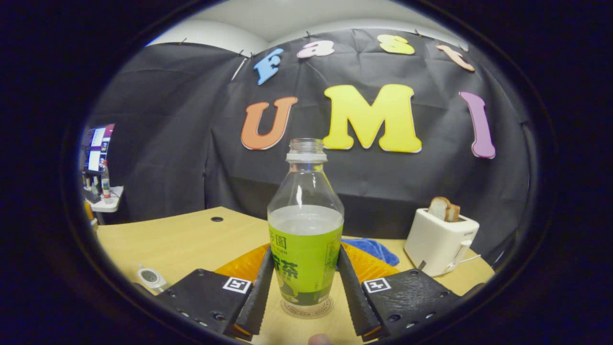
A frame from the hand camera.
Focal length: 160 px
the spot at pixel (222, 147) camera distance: 76 cm
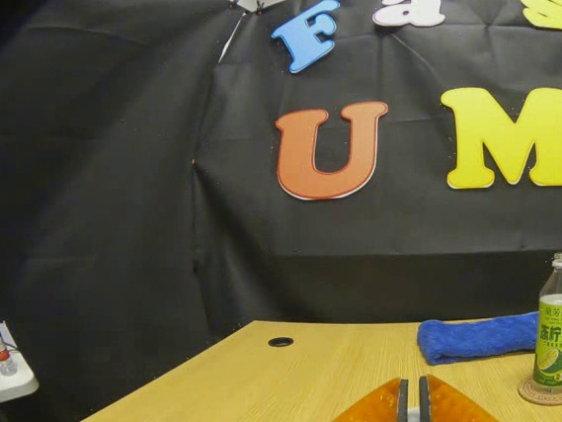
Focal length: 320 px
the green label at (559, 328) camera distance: 21 cm
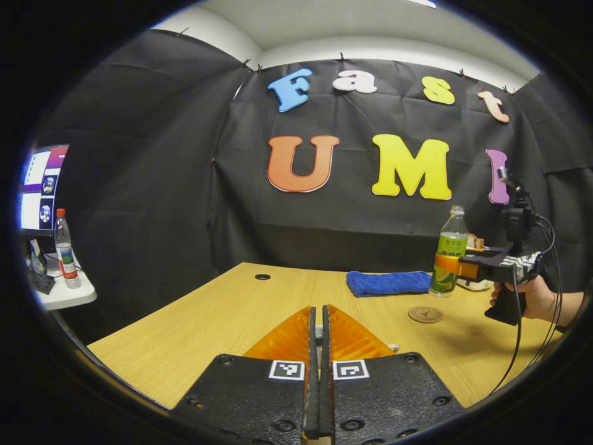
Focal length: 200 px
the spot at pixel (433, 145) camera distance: 62 cm
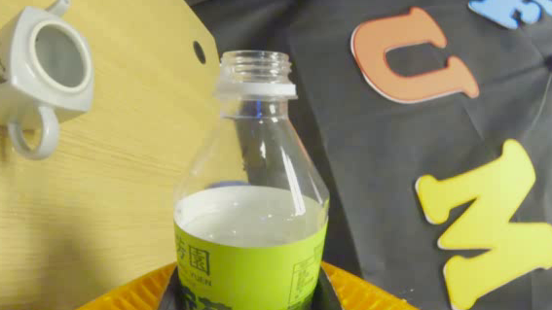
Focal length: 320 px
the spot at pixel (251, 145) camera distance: 11 cm
